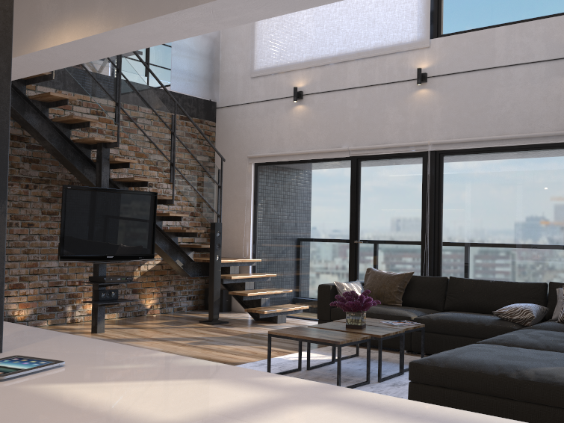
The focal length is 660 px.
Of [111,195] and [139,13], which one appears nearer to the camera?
[139,13]

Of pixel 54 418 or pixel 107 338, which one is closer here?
pixel 54 418

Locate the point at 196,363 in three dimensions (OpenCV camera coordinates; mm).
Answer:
(-248, 439, 1905)

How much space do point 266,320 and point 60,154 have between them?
316 cm

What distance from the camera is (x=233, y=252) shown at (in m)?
9.16

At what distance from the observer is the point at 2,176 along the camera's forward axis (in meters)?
1.99

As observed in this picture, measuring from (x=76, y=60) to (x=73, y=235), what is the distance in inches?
98.8

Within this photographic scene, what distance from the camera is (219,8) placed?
3357 millimetres

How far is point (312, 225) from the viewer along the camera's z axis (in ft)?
27.7

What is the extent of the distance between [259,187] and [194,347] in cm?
329

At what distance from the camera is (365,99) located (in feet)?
26.1

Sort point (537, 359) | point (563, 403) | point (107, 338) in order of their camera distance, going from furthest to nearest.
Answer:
point (107, 338) → point (537, 359) → point (563, 403)

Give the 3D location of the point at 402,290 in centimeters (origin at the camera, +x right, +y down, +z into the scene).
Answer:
(124, 82, 689)

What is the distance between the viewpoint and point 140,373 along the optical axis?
69.1 inches

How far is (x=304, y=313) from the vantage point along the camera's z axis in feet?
27.8

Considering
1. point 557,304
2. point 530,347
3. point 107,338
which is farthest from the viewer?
point 107,338

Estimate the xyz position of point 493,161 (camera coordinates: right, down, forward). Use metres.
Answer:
(2.23, -0.53, 7.08)

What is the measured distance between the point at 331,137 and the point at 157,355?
645cm

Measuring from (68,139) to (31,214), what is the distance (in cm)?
95

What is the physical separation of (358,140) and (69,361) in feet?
21.1

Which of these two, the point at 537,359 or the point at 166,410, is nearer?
the point at 166,410

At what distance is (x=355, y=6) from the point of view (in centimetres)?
809

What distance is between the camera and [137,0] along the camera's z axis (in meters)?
3.61
